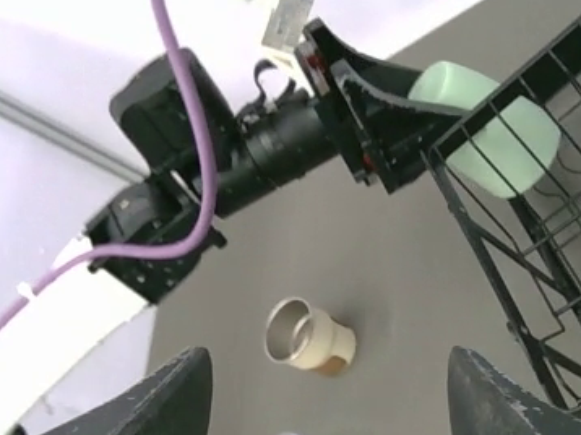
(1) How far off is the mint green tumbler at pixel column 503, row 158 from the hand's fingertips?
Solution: The distance from the fingertips to the mint green tumbler at pixel column 503, row 158 is 364 mm.
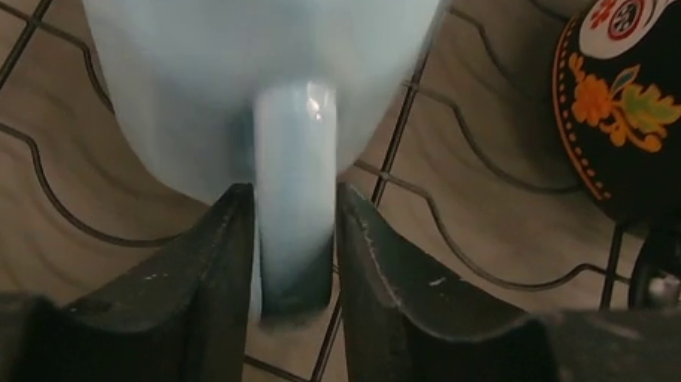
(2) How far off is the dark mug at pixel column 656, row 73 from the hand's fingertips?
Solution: The distance from the fingertips to the dark mug at pixel column 656, row 73 is 113 mm.
